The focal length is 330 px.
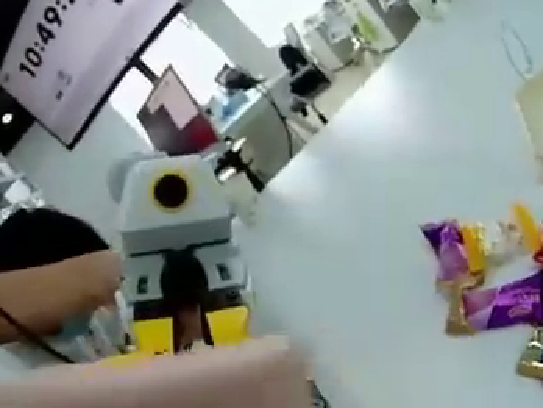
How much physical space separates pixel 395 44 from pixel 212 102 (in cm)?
232.0

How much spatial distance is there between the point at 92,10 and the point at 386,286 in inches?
30.88

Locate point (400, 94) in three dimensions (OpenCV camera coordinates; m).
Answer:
(0.264, -0.208, 0.596)

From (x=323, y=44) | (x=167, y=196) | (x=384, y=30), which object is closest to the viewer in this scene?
(x=167, y=196)

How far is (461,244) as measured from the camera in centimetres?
24.8

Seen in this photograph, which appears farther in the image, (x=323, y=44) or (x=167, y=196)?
(x=323, y=44)

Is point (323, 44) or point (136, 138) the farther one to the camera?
point (323, 44)

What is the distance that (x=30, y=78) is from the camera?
0.697 meters

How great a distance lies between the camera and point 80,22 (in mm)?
602

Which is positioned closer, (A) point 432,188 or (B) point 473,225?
(B) point 473,225

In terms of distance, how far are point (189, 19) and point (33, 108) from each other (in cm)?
410.0

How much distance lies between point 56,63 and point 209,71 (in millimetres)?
3935

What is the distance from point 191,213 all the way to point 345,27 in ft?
14.609

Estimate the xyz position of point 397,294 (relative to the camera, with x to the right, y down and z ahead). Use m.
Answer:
(0.120, 0.082, 0.284)

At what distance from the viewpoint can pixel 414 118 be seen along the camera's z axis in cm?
49.5

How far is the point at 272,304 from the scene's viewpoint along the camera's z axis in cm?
39.8

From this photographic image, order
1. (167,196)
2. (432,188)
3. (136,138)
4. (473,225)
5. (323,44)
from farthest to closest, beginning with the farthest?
1. (323,44)
2. (136,138)
3. (432,188)
4. (473,225)
5. (167,196)

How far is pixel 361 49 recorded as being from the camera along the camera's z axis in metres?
3.953

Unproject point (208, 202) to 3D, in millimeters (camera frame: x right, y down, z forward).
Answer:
(-42, -1, 219)

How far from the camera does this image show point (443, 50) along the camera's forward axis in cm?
58.9

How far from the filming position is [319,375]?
0.268 meters

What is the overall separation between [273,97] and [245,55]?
249.1 cm

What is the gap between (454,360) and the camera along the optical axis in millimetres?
195
